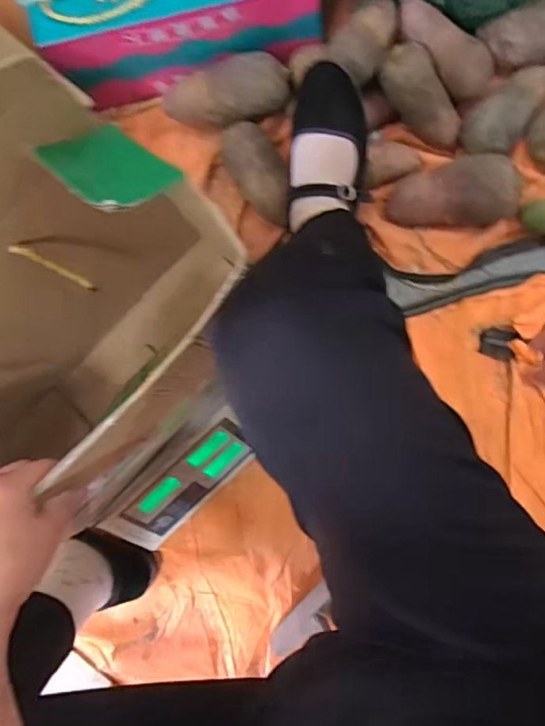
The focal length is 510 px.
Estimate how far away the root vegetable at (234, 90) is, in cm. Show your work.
Endpoints: (163, 108), (289, 76)
Real span ≈ 16.7 cm
Span in pixels = √((289 - 163)² + (108 - 76)²) = 130 px
Distance = focal length × real span / span in pixels = 510 × 16.7 / 130 = 65.5 cm
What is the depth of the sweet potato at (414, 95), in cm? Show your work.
Endpoints: (394, 45), (445, 148)
Real span ≈ 14.7 cm
Span in pixels = √((445 - 394)² + (148 - 45)²) = 115 px
Distance = focal length × real span / span in pixels = 510 × 14.7 / 115 = 65.2 cm
